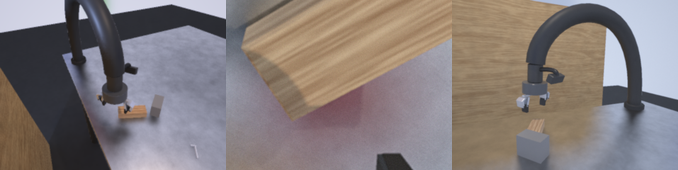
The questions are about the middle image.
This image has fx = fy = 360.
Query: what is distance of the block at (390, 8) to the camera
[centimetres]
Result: 13.4 cm.
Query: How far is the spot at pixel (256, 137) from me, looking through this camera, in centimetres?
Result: 18.4 cm.
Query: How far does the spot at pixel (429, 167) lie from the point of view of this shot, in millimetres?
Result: 208 mm.
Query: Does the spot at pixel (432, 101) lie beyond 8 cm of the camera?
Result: Yes.
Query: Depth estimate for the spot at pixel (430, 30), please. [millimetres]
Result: 141 mm.
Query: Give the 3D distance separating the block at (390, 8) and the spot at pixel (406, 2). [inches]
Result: 0.2 in.
